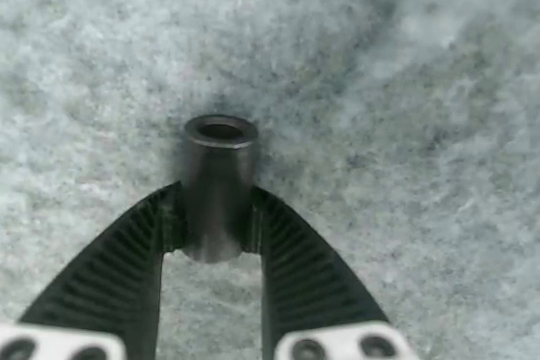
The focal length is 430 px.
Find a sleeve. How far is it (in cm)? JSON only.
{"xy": [216, 172], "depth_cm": 10.1}
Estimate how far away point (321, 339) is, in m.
0.07
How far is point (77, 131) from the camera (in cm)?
11.4
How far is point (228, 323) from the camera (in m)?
0.14
